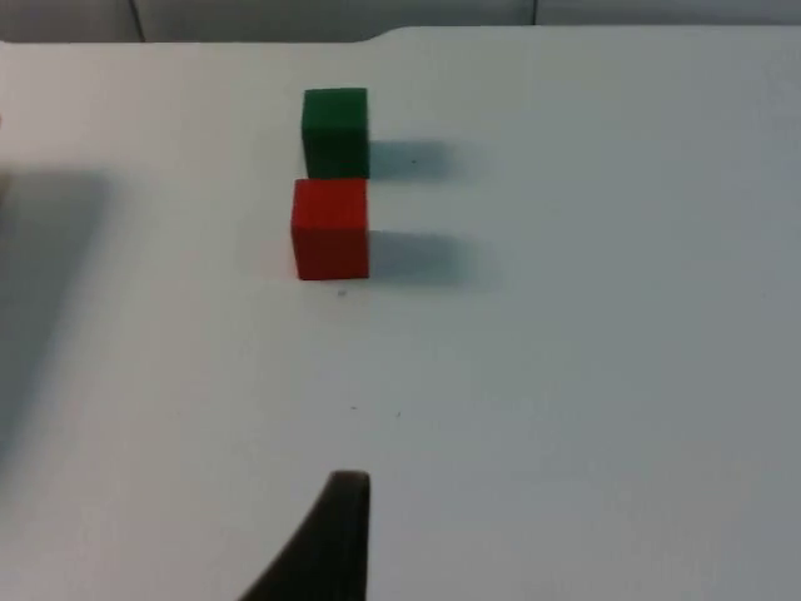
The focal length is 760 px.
If this photo were turned upside down, which would then appear higher in it: the green cube seen at (x=334, y=113) or the red cube seen at (x=329, y=209)?
Answer: the red cube
Sweeping upward from the bottom border of the picture, would the red cube seen at (x=329, y=209) be reached before the green cube seen at (x=334, y=113)?
Answer: yes
